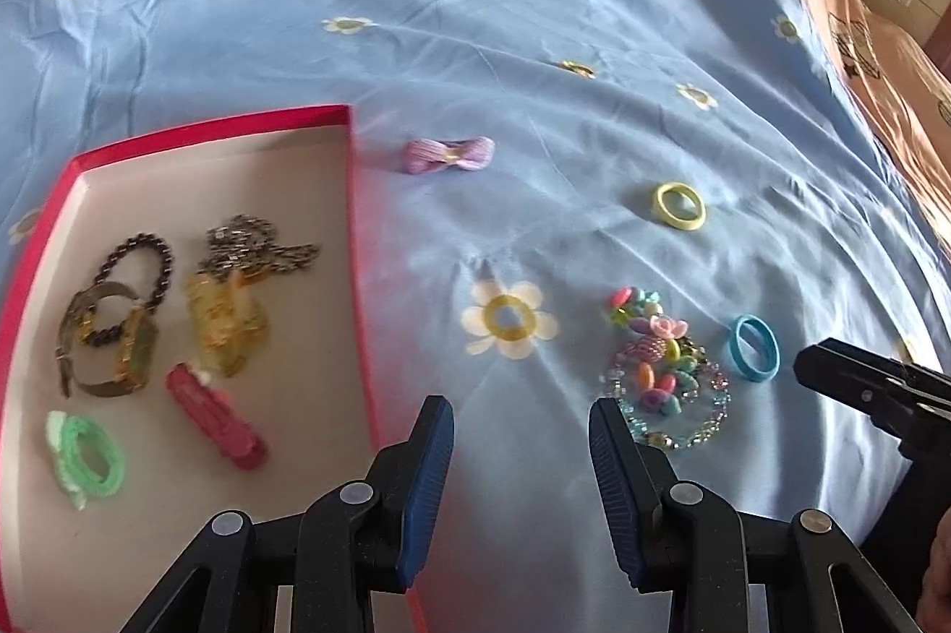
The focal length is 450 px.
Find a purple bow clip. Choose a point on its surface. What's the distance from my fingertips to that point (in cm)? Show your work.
Where the fingertips would meet: pixel (519, 412), depth: about 13.1 cm
Purple bow clip: pixel (426, 155), depth: about 23.1 cm
Ahead = object depth - fingertip depth = 23.1 - 13.1 = 10.0 cm
Right of the fingertips: about -5.1 cm
Down from the fingertips: about -11.2 cm
Straight-line distance = sqrt(ahead^2 + right^2 + down^2) = sqrt(10.0^2 + (-5.1)^2 + (-11.2)^2) = 15.9 cm
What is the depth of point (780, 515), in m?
0.165
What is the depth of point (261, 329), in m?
0.174
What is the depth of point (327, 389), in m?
0.170
